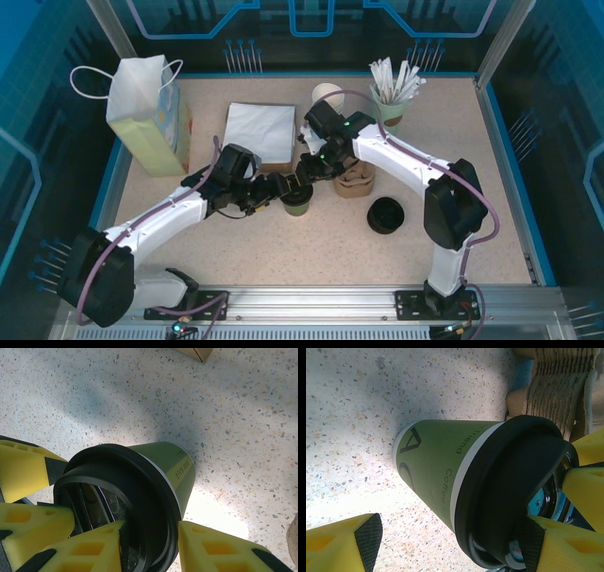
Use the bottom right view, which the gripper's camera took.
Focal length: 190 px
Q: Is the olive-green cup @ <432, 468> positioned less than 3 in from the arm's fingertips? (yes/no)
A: yes
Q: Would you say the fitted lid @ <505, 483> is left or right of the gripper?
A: right
